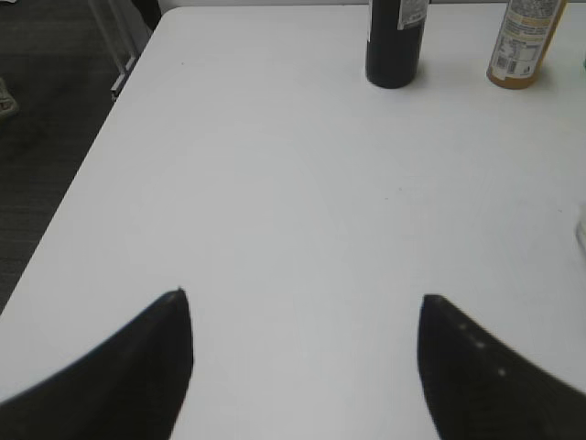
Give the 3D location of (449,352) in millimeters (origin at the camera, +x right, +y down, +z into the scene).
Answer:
(34, 32, 97)

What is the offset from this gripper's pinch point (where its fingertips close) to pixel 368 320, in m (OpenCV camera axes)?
(0.055, 0.054, 0.228)

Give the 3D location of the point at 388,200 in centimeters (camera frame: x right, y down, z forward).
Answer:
(8.9, -0.4, 42.1)

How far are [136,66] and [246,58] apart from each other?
0.14 m

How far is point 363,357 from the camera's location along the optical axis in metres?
0.33

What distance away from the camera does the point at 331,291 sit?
366 millimetres

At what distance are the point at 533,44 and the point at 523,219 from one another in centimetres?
19.1

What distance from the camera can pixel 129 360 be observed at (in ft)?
0.28

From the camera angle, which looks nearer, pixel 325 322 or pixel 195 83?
pixel 325 322

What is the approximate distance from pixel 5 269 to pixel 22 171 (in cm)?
39.6

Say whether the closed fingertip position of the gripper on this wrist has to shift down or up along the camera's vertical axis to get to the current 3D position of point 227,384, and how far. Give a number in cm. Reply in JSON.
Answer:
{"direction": "down", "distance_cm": 9.4}

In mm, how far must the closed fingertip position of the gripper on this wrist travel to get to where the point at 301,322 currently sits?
238

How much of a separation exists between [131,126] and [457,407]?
0.49 metres

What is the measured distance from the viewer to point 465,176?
432 millimetres

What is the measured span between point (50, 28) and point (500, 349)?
250.7 cm

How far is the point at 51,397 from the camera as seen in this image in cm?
7.2

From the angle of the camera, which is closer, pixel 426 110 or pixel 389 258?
pixel 389 258

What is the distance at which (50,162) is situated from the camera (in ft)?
5.11

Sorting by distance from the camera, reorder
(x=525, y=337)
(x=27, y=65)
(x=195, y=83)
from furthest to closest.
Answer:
(x=27, y=65), (x=195, y=83), (x=525, y=337)

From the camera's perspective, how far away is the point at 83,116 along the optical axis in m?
1.70

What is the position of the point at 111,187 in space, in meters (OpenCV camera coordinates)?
(-0.184, -0.018, 0.459)

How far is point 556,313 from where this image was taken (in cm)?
34.0

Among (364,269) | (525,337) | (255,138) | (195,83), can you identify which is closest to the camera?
(525,337)

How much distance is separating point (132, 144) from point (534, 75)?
1.463 ft

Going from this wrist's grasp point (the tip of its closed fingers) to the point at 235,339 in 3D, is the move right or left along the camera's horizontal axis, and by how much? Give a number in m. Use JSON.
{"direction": "left", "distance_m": 0.047}

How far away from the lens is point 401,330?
341 mm

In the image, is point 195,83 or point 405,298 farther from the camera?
point 195,83
